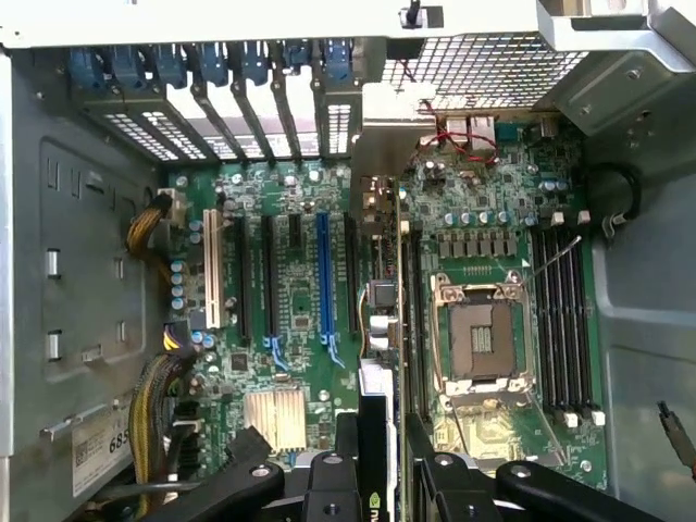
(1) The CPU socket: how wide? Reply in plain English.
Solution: The breadth of the CPU socket is about 7.6 cm.
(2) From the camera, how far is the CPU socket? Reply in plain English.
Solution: From where the picture was taken, the CPU socket is about 32.3 cm away.
